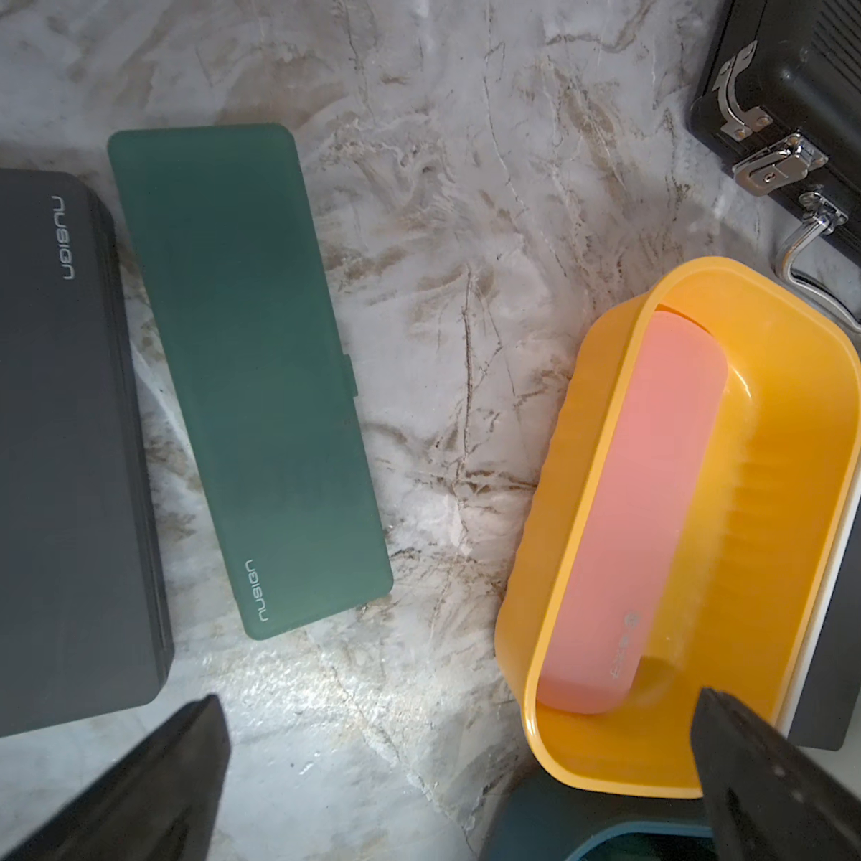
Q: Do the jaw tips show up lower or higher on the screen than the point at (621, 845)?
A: The jaw tips are higher in the image.
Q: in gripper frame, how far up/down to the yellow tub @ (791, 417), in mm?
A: The up/down move of the end effector in its own frame that lines it up with the yellow tub @ (791, 417) is 29 mm down.
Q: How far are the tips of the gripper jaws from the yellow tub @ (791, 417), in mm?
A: approx 292 mm
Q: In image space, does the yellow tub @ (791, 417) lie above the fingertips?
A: Yes.
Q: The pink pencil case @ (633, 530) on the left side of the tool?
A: No
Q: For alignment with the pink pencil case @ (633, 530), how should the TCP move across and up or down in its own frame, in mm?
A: Move the gripper 98 mm to the right and 74 mm down.
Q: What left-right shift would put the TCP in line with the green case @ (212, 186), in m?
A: Close to 0.097 m to the left.
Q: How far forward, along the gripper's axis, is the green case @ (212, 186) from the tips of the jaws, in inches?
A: Approx. 5.9 in.
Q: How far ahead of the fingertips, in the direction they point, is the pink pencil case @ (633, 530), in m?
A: Roughly 0.161 m ahead of the tips.
